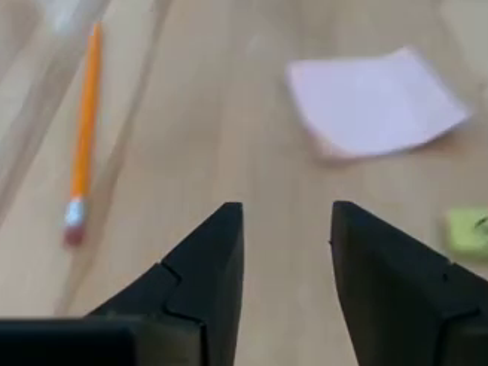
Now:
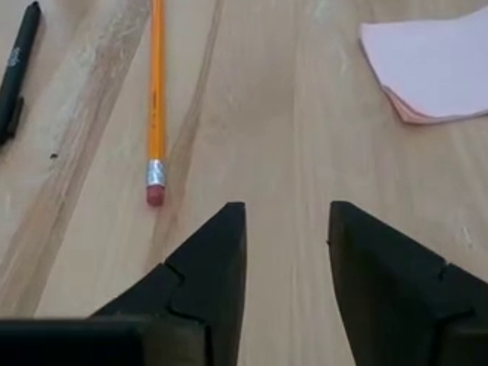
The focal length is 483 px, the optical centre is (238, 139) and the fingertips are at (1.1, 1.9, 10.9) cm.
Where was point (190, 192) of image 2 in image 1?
[110, 233]
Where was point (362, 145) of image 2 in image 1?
[281, 181]
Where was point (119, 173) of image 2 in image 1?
[40, 212]
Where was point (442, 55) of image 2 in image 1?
[363, 94]
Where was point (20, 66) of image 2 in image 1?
out of view
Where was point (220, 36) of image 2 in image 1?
[154, 72]
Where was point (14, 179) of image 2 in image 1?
out of view
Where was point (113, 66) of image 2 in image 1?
[46, 100]
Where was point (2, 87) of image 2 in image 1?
out of view
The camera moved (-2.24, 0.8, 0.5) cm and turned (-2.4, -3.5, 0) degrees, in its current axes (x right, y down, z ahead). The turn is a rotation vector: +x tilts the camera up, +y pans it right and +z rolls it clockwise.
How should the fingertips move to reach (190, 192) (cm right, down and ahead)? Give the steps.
Same point in image 1: (110, 233)
Lens distortion: small
Corrected for the turn = (110, 233) rotated by (2.4, 3.5, 0) degrees = (142, 211)
Disparity in x = 142 - 190 = -48 px
Pixels from centre = 142 - 238 = -96 px
Depth = (focal length × move right - pixels from centre × move ahead) / disparity = (483 × (-2.24) - (-96) × 0.5) / (-48) = (-1081.92 - (-48)) / (-48) = -1033.92 / (-48) = 21.5 cm
Right of the camera = (x - centre x) × depth / focal length = (190 - 238) × 21.5 / 483 = -2.1 cm
Down from the camera = (y - centre y) × depth / focal length = (192 - 139) × 21.5 / 483 = 2.4 cm
From the fingertips = (right, down, depth) - fingertips = (-2.1, 2.4, 21.5) - (1.1, 1.9, 10.9) = (-3.2, 0.5, 10.6) cm
If I closed now, would that point be between the fingertips? no
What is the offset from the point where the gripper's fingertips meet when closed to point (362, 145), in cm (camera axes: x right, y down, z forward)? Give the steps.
Same point in image 1: (281, 181)
Lens distortion: small
Corrected for the turn = (281, 181) rotated by (2.4, 3.5, 0) degrees = (311, 161)
Disparity in x = 311 - 362 = -51 px
Pixels from centre = 311 - 238 = 73 px
Depth = (focal length × move right - pixels from centre × move ahead) / disparity = (483 × (-2.24) - 73 × 0.5) / (-51) = (-1081.92 - 36.5) / (-51) = -1118.42 / (-51) = 21.9 cm
Right of the camera = (x - centre x) × depth / focal length = (362 - 238) × 21.9 / 483 = 5.6 cm
Down from the camera = (y - centre y) × depth / focal length = (145 - 139) × 21.9 / 483 = 0.3 cm
From the fingertips = (right, down, depth) - fingertips = (5.6, 0.3, 21.9) - (1.1, 1.9, 10.9) = (4.5, -1.6, 11.0) cm
If I closed now, would that point be between the fingertips? no
